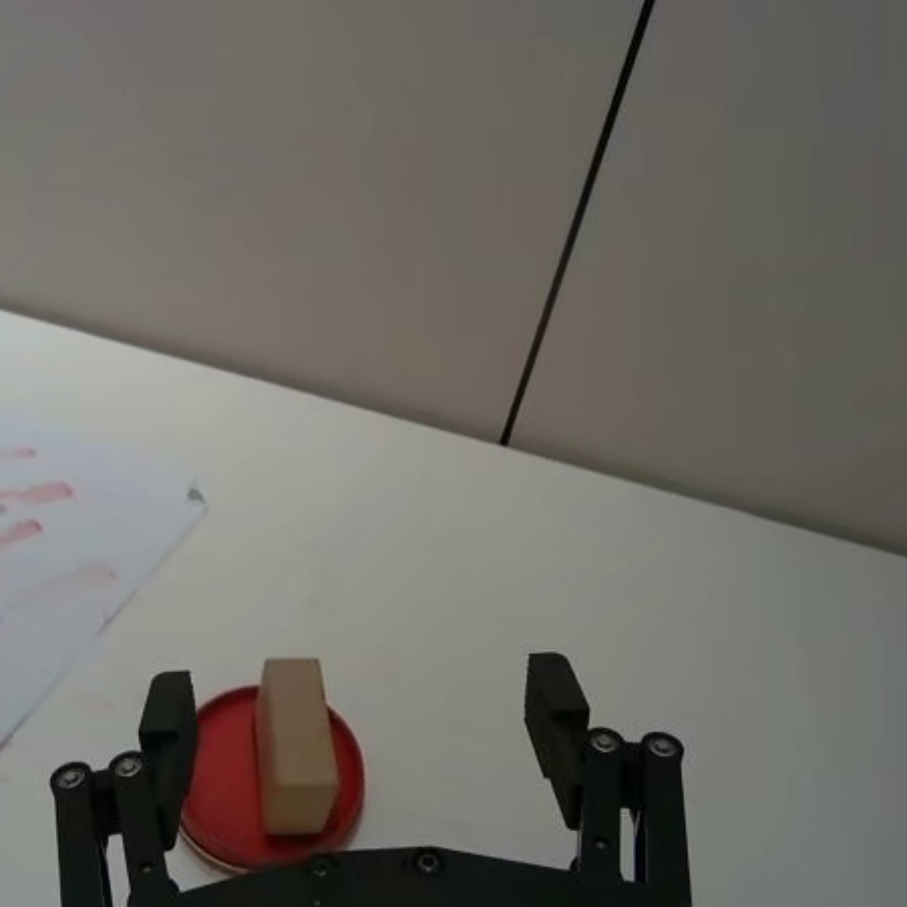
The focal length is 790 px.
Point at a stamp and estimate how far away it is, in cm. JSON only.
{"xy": [298, 747], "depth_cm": 23.9}
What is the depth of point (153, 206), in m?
0.447
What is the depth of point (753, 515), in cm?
45.5
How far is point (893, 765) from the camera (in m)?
0.333
